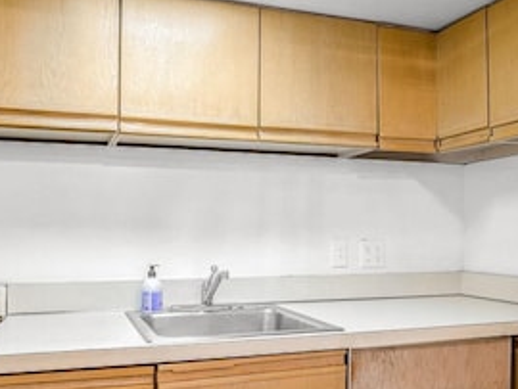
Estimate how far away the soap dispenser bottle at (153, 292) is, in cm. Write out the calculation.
Edges: (151, 264), (151, 314)
Physical size ≈ 18.9 cm
Apparent size = 314 − 264 = 50 px
Focal length ≈ 520 px
Distance = focal length × physical size ÷ apparent size = 520 × 18.9 ÷ 50 = 196.6 cm
